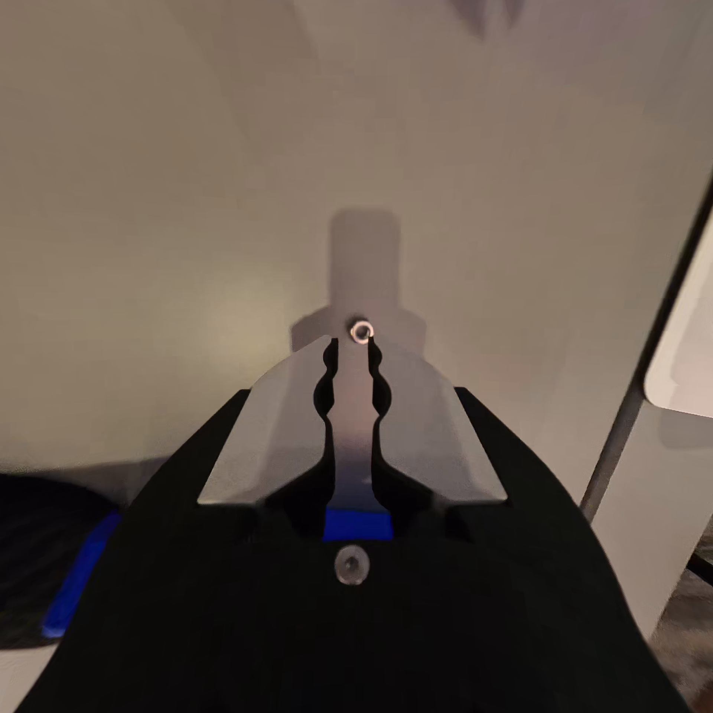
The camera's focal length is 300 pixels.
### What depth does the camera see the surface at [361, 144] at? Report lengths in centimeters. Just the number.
19.5

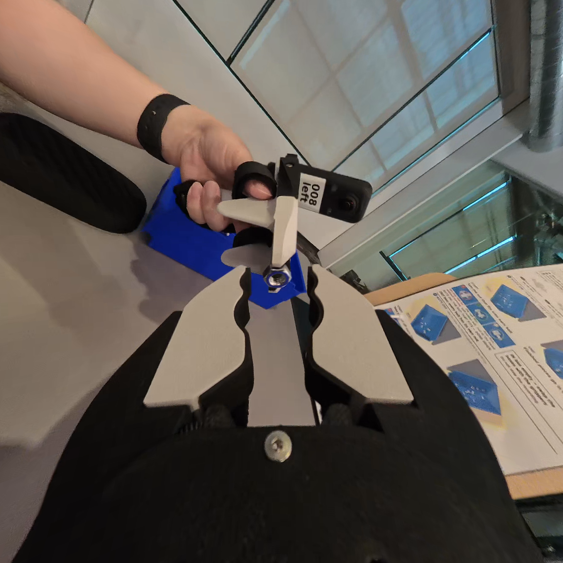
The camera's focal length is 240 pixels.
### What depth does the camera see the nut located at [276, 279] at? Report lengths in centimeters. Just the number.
16.0

